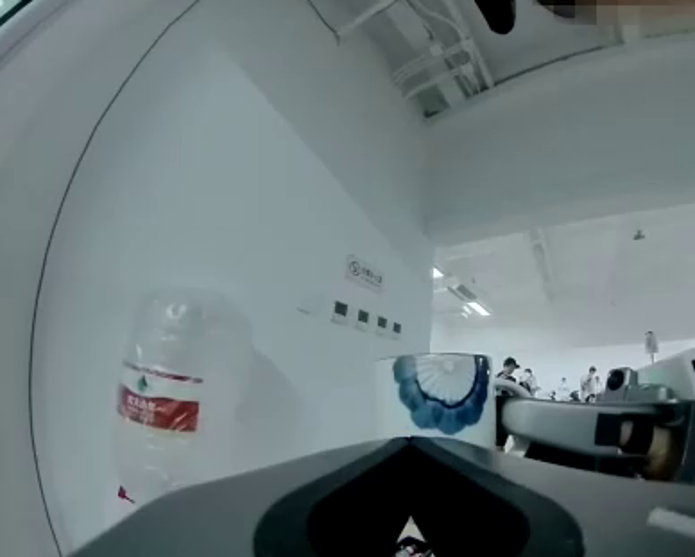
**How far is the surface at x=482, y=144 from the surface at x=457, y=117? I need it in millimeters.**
442mm

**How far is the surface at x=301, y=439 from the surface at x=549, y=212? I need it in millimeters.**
1645mm

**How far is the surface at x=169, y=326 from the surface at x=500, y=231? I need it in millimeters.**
1686mm

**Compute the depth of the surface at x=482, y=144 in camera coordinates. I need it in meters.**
1.684m

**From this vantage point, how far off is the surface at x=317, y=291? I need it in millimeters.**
1057mm

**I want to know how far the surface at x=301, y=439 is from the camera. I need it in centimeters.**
86.5cm

